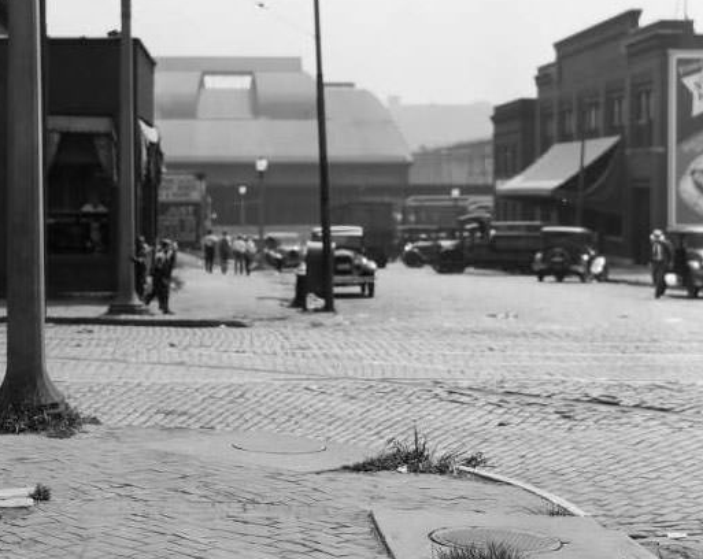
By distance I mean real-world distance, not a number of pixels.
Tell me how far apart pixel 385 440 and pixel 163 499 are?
3.38 m

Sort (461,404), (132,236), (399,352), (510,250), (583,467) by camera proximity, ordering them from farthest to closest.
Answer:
(510,250) → (132,236) → (399,352) → (461,404) → (583,467)

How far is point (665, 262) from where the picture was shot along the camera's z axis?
132 feet

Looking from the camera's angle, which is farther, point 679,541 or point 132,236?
point 132,236

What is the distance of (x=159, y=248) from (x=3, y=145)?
4973mm

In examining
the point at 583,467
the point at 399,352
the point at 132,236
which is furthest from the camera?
the point at 132,236

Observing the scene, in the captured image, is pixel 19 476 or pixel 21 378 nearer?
pixel 19 476

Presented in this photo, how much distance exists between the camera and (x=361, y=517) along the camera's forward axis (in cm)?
813

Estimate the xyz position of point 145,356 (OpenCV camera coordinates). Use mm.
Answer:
(-2642, 995, 18262)

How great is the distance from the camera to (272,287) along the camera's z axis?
1661 inches

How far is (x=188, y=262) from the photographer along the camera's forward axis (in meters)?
63.7

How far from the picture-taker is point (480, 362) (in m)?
18.1

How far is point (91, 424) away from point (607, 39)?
60502mm

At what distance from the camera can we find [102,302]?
2881 cm

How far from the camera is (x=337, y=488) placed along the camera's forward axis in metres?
8.99

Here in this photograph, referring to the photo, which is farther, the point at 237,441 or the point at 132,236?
the point at 132,236

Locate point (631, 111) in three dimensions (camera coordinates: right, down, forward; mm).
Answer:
(12544, -7540, 64605)

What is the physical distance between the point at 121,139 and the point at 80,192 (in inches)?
129

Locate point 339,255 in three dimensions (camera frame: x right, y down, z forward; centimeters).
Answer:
(-32, -62, 3717)

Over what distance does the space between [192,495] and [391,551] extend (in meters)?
1.77

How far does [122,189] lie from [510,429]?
47.8 feet

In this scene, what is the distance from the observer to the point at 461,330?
79.8 feet

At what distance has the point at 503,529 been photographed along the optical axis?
7762 millimetres
